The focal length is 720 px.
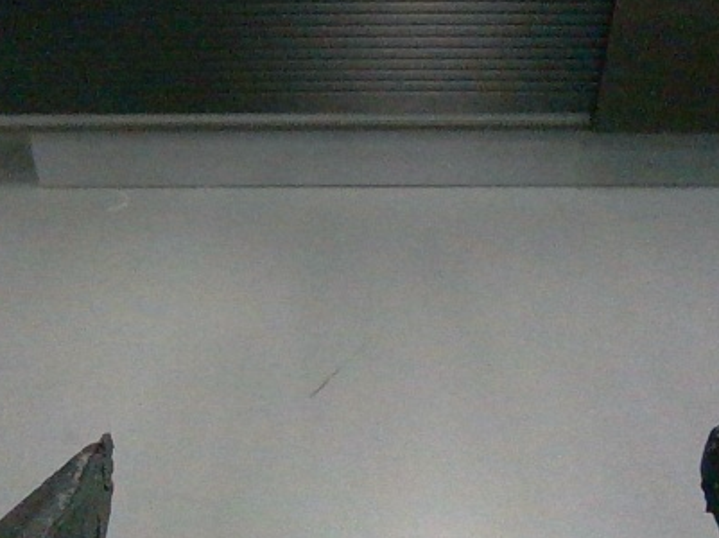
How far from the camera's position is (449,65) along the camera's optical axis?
1.493 metres

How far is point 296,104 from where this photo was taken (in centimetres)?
152.5

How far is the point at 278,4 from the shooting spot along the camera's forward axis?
143.1 centimetres

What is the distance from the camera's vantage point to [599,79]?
1.515m

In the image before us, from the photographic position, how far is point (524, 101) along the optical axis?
153.3cm

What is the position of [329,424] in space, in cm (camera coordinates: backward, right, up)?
(-96.3, -4.1, -21.0)

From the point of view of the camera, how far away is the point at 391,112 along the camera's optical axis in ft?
5.047

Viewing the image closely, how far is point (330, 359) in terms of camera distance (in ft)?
3.602

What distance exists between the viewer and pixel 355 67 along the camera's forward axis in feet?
4.897

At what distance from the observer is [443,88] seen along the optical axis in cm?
151.6

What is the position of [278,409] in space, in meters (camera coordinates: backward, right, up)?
(-0.988, -0.112, -0.196)

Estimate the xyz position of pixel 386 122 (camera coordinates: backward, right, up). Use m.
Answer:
(-1.550, 0.057, 0.311)
